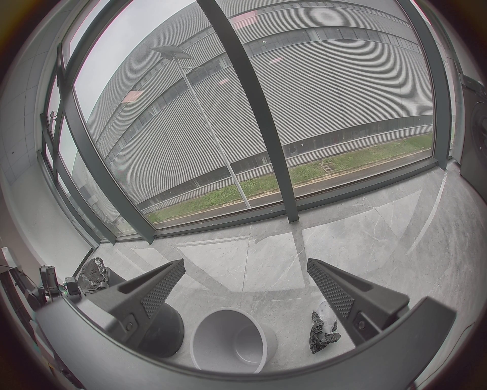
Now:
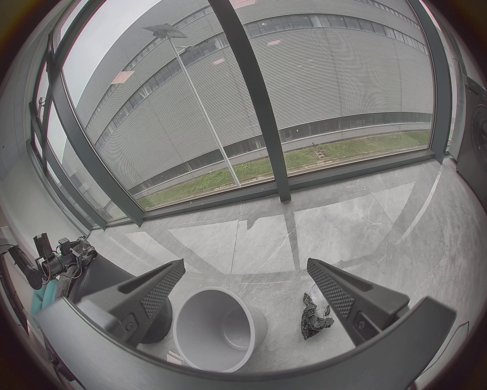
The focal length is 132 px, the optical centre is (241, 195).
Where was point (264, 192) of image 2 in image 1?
[273, 213]
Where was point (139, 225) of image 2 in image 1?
[150, 243]
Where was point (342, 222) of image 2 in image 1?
[348, 241]
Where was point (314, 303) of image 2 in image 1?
[321, 320]
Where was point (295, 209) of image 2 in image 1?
[303, 229]
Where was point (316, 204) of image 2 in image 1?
[323, 224]
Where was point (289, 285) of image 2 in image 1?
[298, 304]
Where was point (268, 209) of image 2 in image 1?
[277, 230]
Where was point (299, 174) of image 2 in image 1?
[306, 194]
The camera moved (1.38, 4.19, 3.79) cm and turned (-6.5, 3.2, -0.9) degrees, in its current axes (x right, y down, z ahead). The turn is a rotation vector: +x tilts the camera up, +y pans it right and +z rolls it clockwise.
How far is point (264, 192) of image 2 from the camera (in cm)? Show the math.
Same point in image 1: (273, 213)
Lens distortion: small
With the camera's turn undone = (273, 213) rotated by (6.5, -3.2, 0.9) degrees = (265, 198)
Parallax in y = 198 - 192 = 6 px, too small to triangulate
Depth by eye ≈ 78.7 cm
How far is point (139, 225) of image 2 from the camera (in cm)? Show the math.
Same point in image 1: (150, 243)
Lens distortion: too large to triangulate
Depth by eye ≈ 113.2 cm
